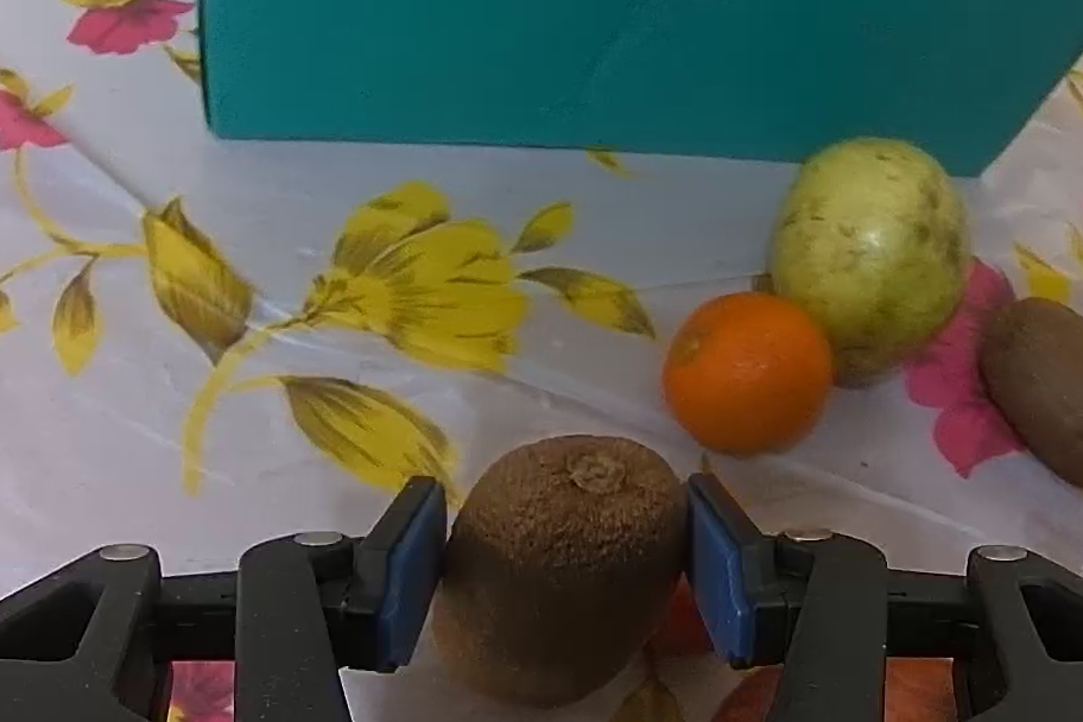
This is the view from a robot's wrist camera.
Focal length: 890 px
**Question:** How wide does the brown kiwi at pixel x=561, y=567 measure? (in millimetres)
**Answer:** approx. 36 millimetres

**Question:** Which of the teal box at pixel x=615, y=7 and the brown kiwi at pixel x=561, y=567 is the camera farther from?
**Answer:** the teal box

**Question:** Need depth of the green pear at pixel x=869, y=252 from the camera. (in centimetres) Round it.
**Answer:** approx. 21 centimetres

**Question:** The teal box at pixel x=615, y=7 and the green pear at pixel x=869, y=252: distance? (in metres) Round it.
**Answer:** approx. 0.09 metres

